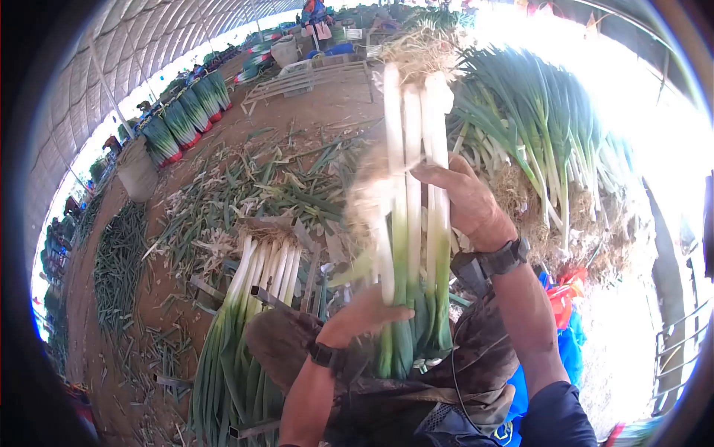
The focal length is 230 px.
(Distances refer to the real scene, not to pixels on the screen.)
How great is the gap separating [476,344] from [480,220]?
30.5 centimetres

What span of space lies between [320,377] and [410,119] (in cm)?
39.9

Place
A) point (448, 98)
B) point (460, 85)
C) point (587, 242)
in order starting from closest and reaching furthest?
point (448, 98) < point (587, 242) < point (460, 85)

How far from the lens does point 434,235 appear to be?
30.9 cm

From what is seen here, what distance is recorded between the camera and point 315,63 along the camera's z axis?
2510mm

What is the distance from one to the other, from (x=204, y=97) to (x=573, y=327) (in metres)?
3.818

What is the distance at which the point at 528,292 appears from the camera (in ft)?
0.814

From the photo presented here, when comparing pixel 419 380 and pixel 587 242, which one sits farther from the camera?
pixel 587 242

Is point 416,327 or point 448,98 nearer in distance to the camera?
point 448,98

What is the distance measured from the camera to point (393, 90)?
0.235 m

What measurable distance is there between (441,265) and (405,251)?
6.1 centimetres

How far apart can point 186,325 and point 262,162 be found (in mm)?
1215

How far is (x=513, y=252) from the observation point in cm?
25.3

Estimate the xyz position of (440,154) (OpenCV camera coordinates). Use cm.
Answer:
(8.0, -8.5, 25.2)

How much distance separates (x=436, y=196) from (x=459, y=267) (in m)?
0.096

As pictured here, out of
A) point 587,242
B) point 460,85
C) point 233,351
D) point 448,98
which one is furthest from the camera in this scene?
point 460,85

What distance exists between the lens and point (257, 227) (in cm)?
78.1

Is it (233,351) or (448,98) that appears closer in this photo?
(448,98)

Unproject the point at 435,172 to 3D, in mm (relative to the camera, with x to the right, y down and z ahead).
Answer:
(71, -62, 246)

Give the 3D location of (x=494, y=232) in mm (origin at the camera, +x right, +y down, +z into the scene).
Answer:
(148, 6, 253)

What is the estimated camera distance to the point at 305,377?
30.0cm

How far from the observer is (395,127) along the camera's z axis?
257mm

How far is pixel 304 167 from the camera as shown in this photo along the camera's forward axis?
1407mm
